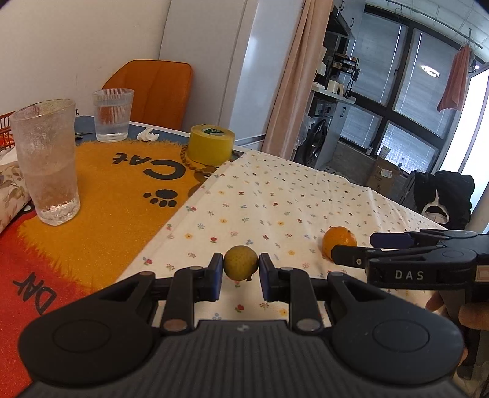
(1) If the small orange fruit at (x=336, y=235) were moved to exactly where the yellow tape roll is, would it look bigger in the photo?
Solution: no
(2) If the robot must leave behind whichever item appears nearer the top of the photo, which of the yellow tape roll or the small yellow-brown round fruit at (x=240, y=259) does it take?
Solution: the small yellow-brown round fruit
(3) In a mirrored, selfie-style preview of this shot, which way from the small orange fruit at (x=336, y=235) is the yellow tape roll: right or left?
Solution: right
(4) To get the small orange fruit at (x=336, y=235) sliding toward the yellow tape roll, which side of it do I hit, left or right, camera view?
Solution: right
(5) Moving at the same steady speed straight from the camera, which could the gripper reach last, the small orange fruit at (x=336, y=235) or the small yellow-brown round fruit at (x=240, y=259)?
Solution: the small orange fruit
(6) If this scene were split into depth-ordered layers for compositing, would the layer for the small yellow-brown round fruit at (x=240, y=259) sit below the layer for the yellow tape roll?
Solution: no
